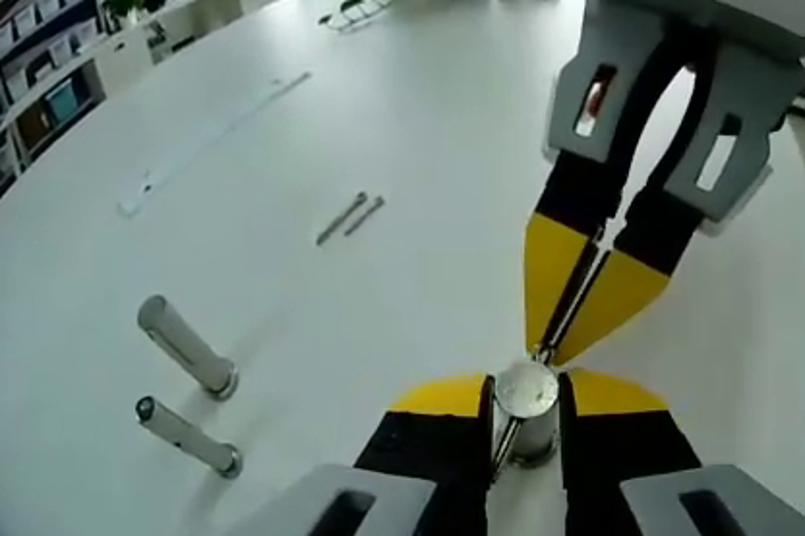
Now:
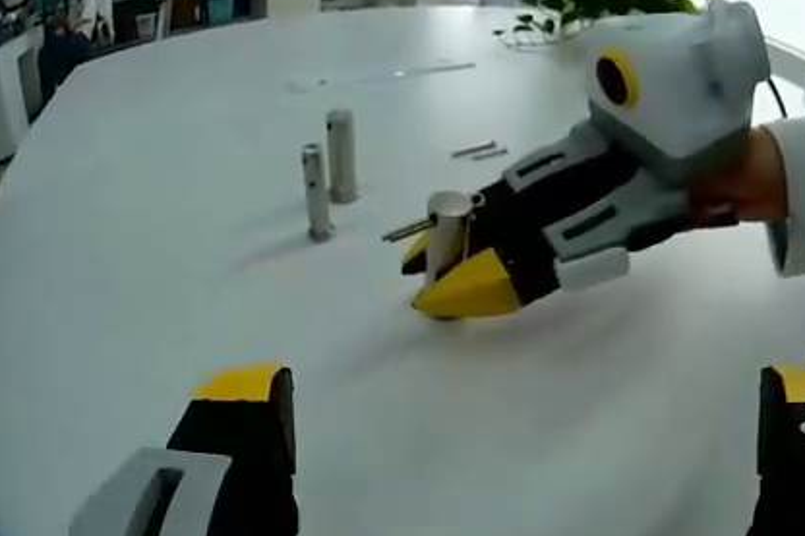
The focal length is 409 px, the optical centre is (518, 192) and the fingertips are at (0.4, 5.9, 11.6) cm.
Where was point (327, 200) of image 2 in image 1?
[204, 417]
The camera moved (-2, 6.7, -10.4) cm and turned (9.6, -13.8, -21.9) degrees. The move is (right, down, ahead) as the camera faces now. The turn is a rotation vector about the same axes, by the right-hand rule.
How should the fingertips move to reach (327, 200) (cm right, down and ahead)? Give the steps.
Match in image 1: (204, 417)
Lens distortion: too large to triangulate
Depth ~ 23.5 cm
Right of the camera ~ -11.8 cm
Down from the camera ~ 0.5 cm
From the fingertips = (right, down, depth) - fingertips = (-11.8, 0.5, 23.5) - (0.4, 5.9, 11.6) = (-12.2, -5.4, 11.9) cm
Between the fingers? no
